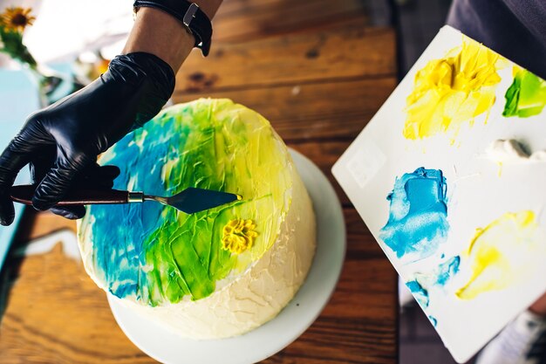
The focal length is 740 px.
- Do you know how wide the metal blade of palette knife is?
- around 1.8 centimeters
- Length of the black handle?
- around 9.7 centimeters
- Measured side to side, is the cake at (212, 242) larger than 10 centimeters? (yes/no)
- yes
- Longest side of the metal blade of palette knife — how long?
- around 6.1 centimeters
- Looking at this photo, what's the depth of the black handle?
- around 61.6 centimeters
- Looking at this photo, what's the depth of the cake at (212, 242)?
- around 62.7 centimeters
